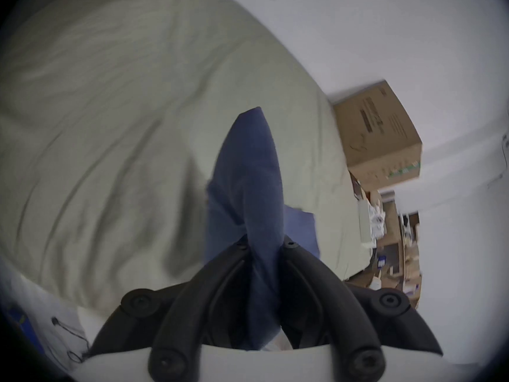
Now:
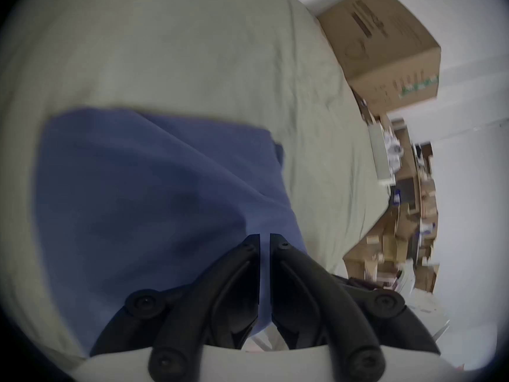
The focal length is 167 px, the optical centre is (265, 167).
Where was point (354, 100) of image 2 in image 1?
[351, 181]
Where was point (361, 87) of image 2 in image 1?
[358, 171]
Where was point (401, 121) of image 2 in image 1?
[392, 193]
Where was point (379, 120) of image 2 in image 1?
[369, 195]
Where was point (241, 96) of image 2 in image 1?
[298, 191]
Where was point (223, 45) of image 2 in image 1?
[292, 160]
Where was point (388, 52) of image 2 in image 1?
[381, 147]
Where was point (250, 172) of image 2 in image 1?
[300, 226]
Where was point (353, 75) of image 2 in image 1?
[353, 163]
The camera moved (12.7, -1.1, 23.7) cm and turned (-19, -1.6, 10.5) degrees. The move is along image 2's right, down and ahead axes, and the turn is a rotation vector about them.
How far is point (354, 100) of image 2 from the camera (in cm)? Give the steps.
Match in image 1: (351, 181)
Lens distortion: too large to triangulate
Depth ≈ 61.5 cm
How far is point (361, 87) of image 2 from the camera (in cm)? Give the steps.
Match in image 1: (358, 171)
Lens distortion: too large to triangulate
Depth ≈ 64.7 cm
